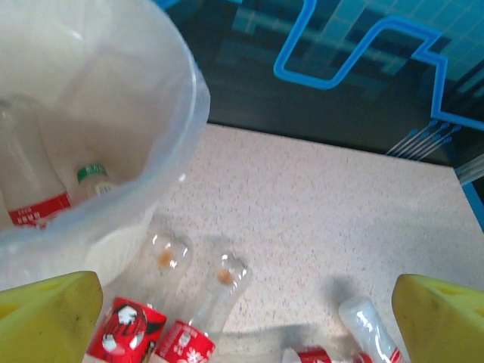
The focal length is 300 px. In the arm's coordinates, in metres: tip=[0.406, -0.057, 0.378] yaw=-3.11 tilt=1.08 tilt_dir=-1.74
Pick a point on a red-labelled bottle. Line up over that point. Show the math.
Red-labelled bottle: at (190, 339)
Where the gripper would land: (151, 345)
Error right in the image ≈ 0.043 m
Error up in the image ≈ 0.008 m
Image right, in the arm's axes = (cos(yaw), sin(yaw)) = (cos(-3.11), sin(-3.11)) = (-1.000, -0.032)
Image up, in the arm's axes = (-sin(yaw), cos(yaw)) = (0.032, -1.000)
Move = error right × image right + error up × image up = 0.043 × (-1.000, -0.032) + 0.008 × (0.032, -1.000) = (-0.043, -0.009) m
Goal = tip + move = (0.406, -0.057) + (-0.043, -0.009) = (0.363, -0.066) m
Length of the move = √((-0.043)² + (-0.009)²) = 0.044 m
Already lined up (within 0.02 m)? 0.044 ≥ 0.02, so no
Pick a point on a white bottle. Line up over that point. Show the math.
White bottle: at (358, 314)
Where the gripper would land: (151, 345)
Error right in the image ≈ 0.293 m
Error up in the image ≈ 0.052 m
Image right, in the arm's axes = (cos(yaw), sin(yaw)) = (cos(-3.11), sin(-3.11)) = (-1.000, -0.032)
Image up, in the arm's axes = (-sin(yaw), cos(yaw)) = (0.032, -1.000)
Move = error right × image right + error up × image up = 0.293 × (-1.000, -0.032) + 0.052 × (0.032, -1.000) = (-0.291, -0.061) m
Goal = tip + move = (0.406, -0.057) + (-0.291, -0.061) = (0.115, -0.118) m
Length of the move = √((-0.291)² + (-0.061)²) = 0.297 m
Already lined up (within 0.02 m)? 0.297 ≥ 0.02, so no
